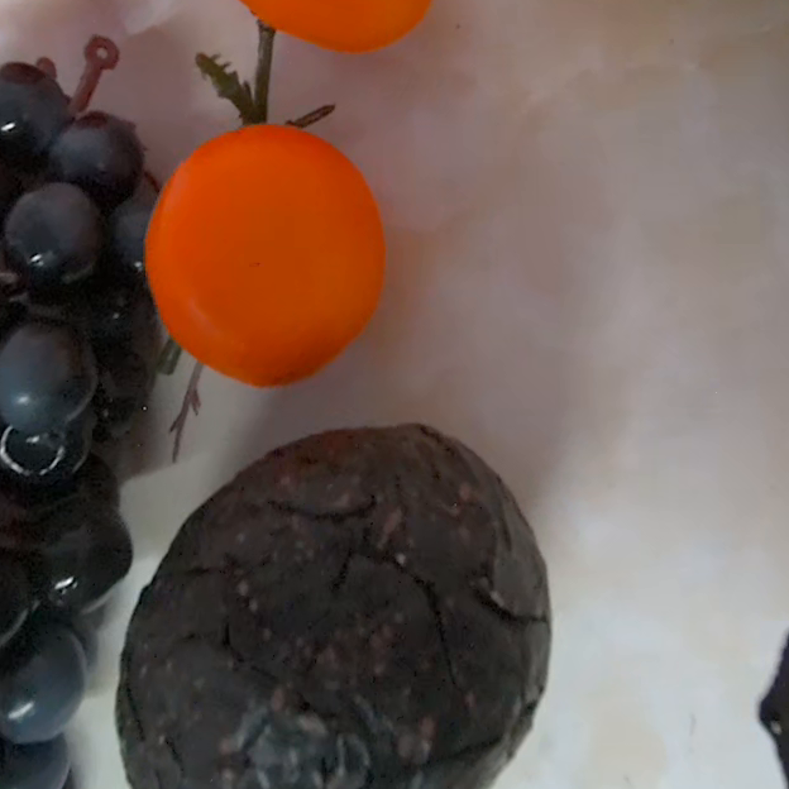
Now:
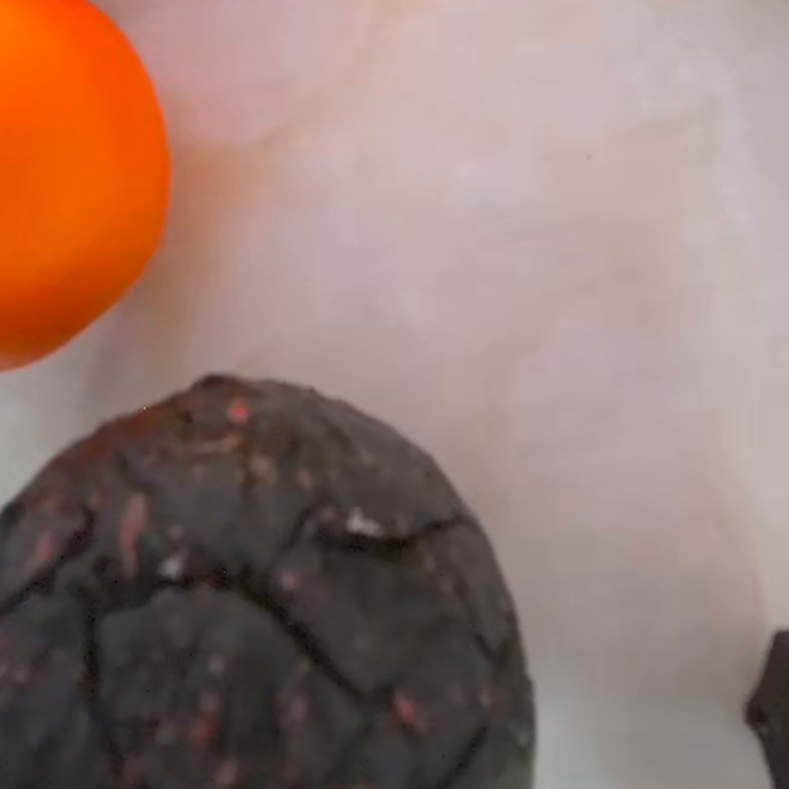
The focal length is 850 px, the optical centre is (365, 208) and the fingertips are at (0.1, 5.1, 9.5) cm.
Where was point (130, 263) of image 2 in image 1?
[362, 315]
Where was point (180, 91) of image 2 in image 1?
[389, 195]
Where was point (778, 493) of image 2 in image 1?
out of view
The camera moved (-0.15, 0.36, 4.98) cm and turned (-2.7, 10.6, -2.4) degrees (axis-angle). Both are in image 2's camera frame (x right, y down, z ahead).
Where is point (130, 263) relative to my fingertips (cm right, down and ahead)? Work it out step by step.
Same point in image 1: (362, 315)
Lens distortion: small
Corrected for the turn = (362, 315) rotated by (2.7, -10.6, 2.4) degrees = (199, 272)
Shift in x = 199 − 130 = 69 px
Pixels from centre = 199 − 365 = -166 px
Depth = (focal length × move right − pixels from centre × move ahead) / shift = (850 × (-0.15) − (-166) × 4.98) / 69 = (-127.5 − (-826.68)) / 69 = 699.18 / 69 = 10.1 cm
Right of the camera = (x − centre x) × depth / focal length = (130 − 365) × 10.1 / 850 = -2.8 cm
Down from the camera = (y − centre y) × depth / focal length = (263 − 208) × 10.1 / 850 = 0.7 cm
From the fingertips = (right, down, depth) − fingertips = (-2.8, 0.7, 10.1) − (0.1, 5.1, 9.5) = (-2.9, -4.4, 0.6) cm
Between the fingers? no
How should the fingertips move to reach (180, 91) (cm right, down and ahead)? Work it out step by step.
Same point in image 1: (389, 195)
Lens distortion: small, but non-square pixels can throw off triangulation
Depth by eye ≈ 11.5 cm
Right of the camera = (x − centre x) × depth / focal length = (180 − 365) × 11.5 / 850 = -2.5 cm
Down from the camera = (y − centre y) × depth / focal length = (91 − 208) × 11.5 / 850 = -1.6 cm
From the fingertips = (right, down, depth) − fingertips = (-2.5, -1.6, 11.5) − (0.1, 5.1, 9.5) = (-2.6, -6.7, 2.0) cm
Between the fingers? no
